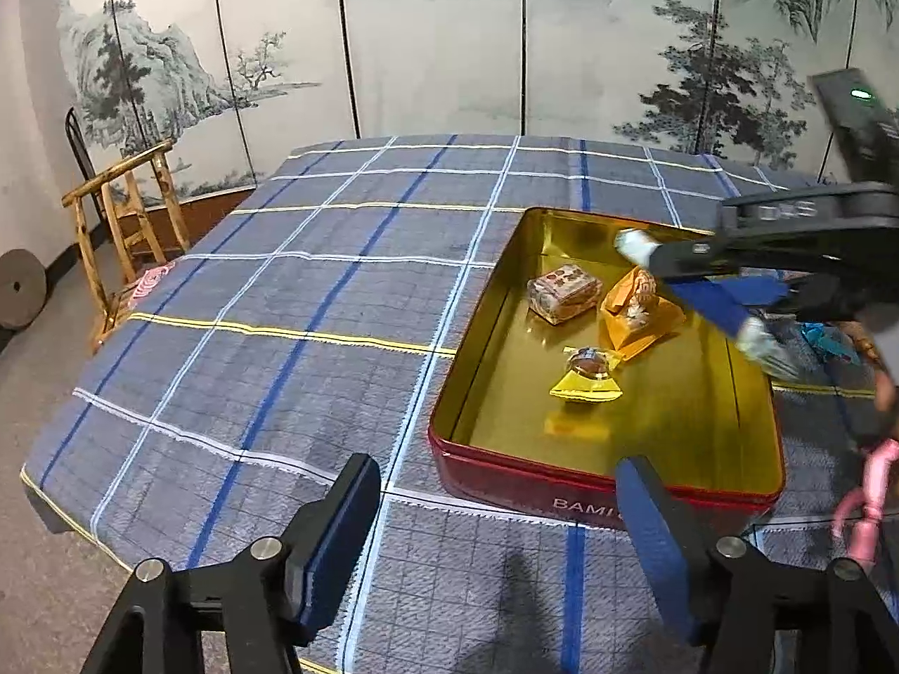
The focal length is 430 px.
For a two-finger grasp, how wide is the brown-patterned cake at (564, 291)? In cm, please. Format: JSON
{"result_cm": 3.9}
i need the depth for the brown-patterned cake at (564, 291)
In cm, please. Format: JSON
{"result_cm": 30.5}
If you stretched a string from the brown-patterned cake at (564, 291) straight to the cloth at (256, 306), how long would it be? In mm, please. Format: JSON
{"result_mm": 263}
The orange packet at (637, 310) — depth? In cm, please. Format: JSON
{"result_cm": 28.7}
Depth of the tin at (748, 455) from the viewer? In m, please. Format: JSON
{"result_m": 0.216}
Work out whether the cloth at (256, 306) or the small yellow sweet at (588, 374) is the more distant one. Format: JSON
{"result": "cloth"}
